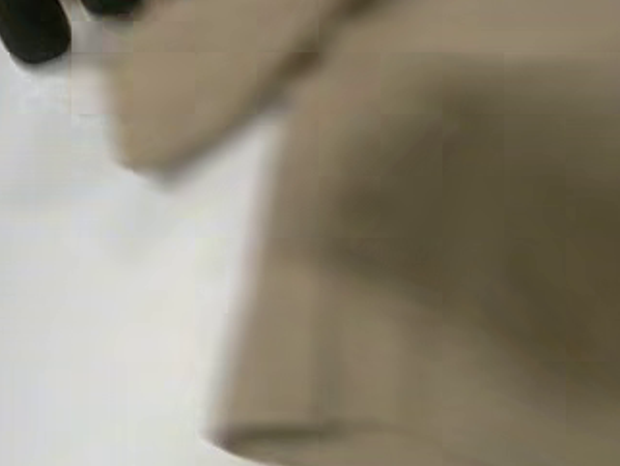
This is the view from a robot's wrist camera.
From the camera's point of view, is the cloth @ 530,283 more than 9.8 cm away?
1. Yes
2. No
1
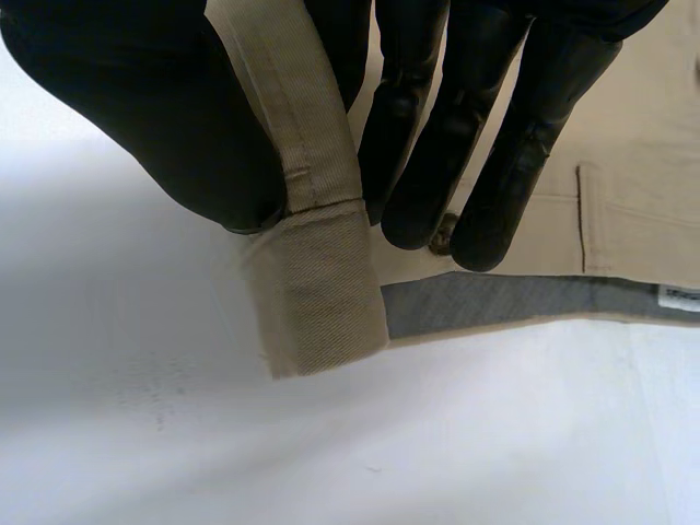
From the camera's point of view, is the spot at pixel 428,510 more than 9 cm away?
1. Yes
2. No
1
